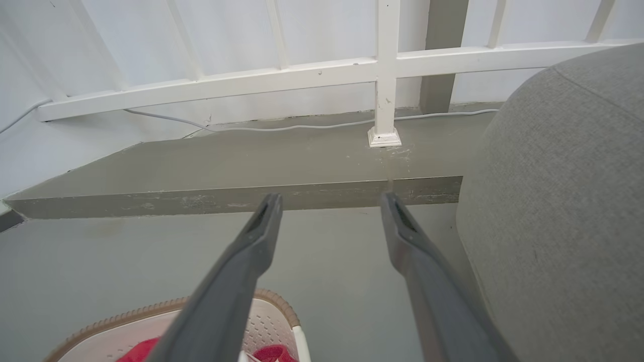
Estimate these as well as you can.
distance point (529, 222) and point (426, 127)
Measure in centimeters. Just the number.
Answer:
47
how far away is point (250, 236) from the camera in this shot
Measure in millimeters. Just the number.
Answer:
83
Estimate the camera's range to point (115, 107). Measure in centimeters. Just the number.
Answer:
57
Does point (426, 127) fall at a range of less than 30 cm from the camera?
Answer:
No
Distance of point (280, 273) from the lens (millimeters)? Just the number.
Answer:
438
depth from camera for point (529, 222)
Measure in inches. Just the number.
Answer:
8
